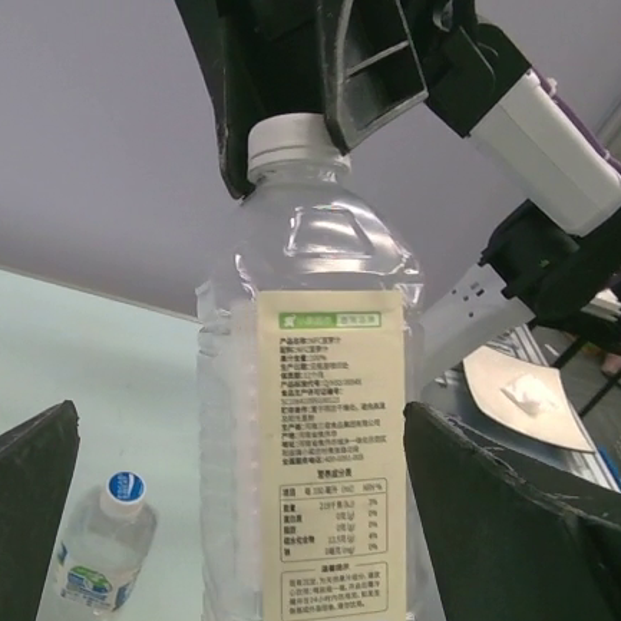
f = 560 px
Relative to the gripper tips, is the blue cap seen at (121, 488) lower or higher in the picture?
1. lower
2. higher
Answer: 1
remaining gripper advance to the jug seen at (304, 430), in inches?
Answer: 0.6 in
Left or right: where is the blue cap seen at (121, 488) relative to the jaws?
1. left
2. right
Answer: 1
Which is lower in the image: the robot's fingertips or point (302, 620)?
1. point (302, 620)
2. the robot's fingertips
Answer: 1
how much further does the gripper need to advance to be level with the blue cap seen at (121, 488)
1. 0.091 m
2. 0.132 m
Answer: 1
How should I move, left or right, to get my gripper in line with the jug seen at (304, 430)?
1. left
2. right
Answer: 2
